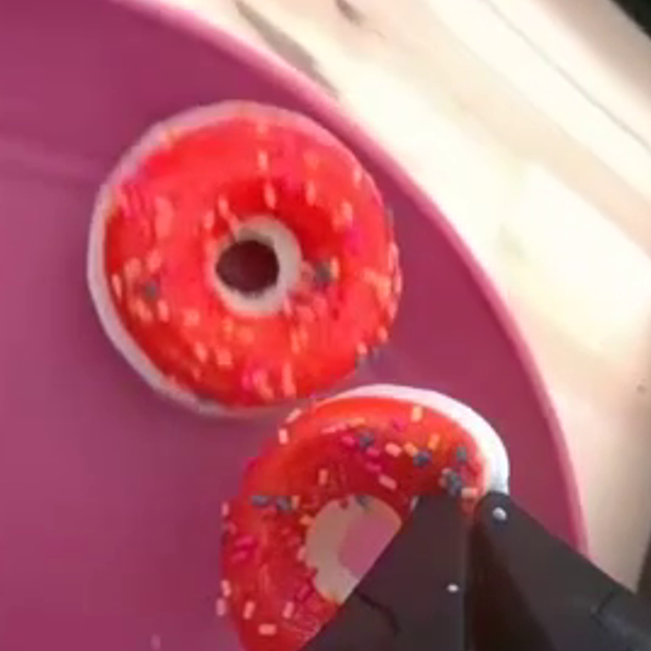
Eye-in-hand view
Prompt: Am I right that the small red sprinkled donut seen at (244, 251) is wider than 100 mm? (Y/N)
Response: N

